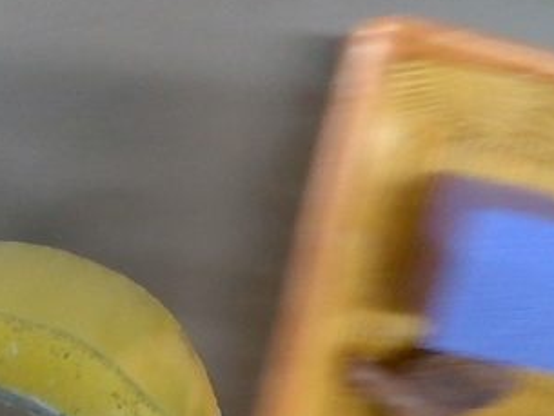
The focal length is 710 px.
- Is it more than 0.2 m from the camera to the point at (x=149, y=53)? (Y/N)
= Y
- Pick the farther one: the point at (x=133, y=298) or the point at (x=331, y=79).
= point at (x=331, y=79)
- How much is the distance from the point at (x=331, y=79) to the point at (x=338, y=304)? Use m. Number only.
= 0.105
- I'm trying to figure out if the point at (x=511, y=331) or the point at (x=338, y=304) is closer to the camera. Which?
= point at (x=511, y=331)
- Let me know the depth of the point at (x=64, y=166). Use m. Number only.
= 0.350
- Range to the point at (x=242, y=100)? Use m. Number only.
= 0.339
